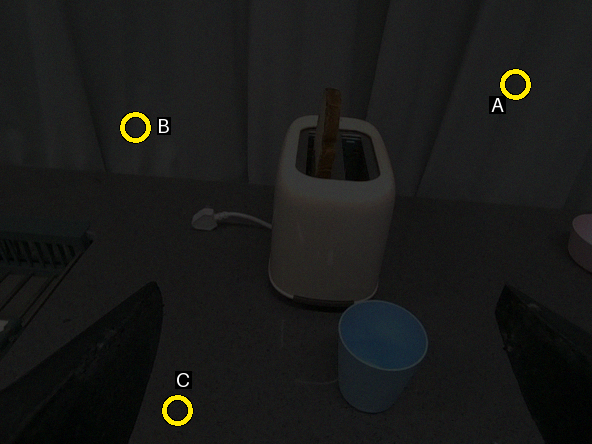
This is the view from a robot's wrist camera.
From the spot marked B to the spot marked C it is 20.2 inches.
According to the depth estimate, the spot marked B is 27.8 inches from the camera.
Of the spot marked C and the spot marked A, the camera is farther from the spot marked A.
